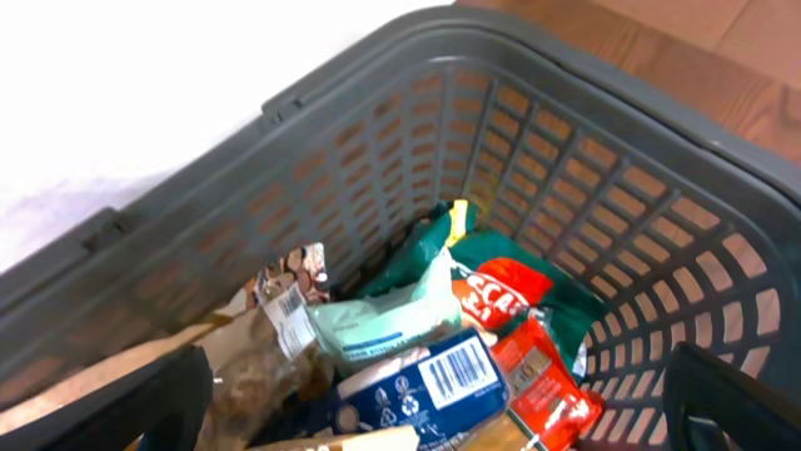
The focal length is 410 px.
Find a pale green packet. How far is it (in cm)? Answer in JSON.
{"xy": [368, 327], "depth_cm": 29.4}
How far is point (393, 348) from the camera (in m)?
0.295
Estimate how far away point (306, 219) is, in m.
0.293
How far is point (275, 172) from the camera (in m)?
0.242
